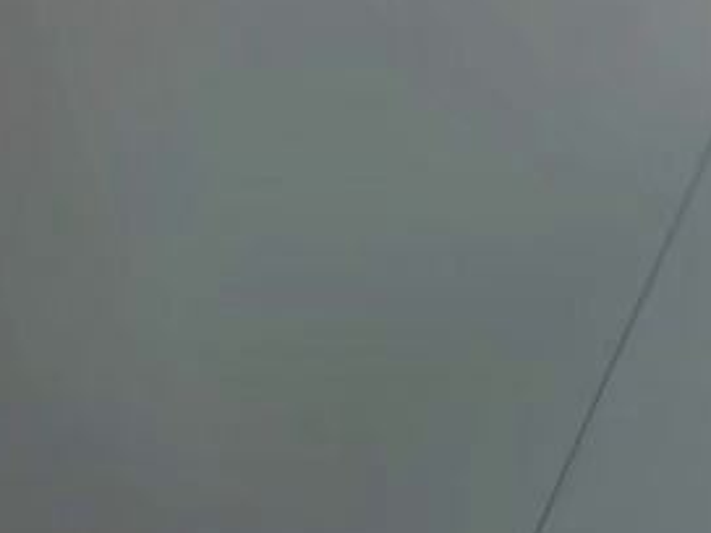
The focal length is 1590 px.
camera range to the grey wall seen at x=171, y=257 (cm):
56.2
camera range to the point at x=686, y=466 (cm):
74.0
camera range to the point at x=594, y=220 (cm):
70.0
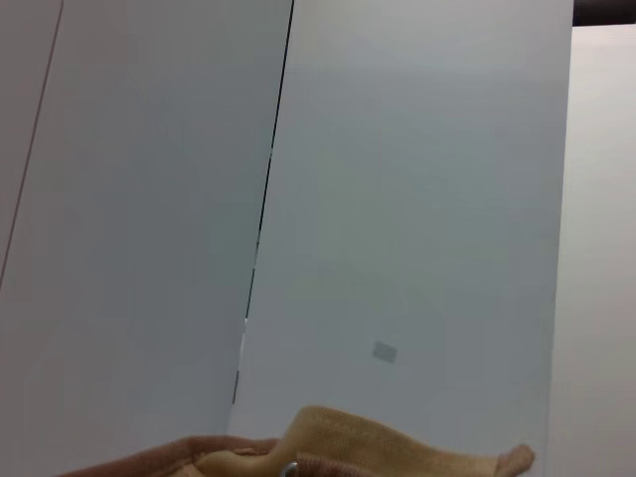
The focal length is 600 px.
camera range to the point at x=252, y=57 (cm):
83.4
camera range to the point at x=119, y=108 (cm):
59.7
camera range to the point at x=149, y=94 (cm):
63.7
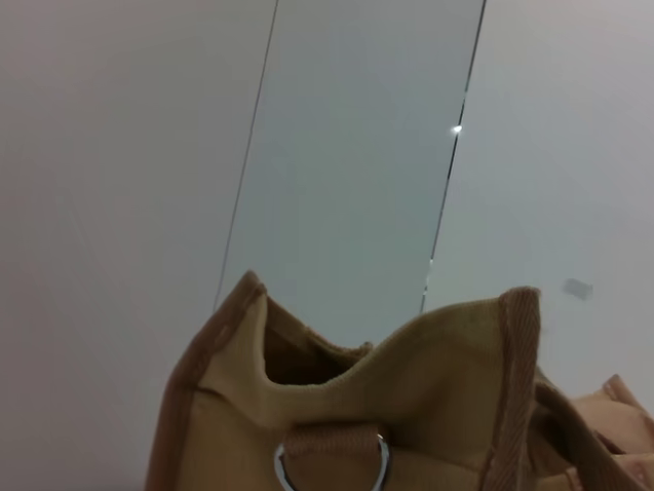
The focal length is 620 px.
camera range to the point at x=260, y=65 (cm):
58.5
camera range to the point at x=104, y=414 (cm):
50.2
camera range to the point at x=103, y=147 (cm):
46.9
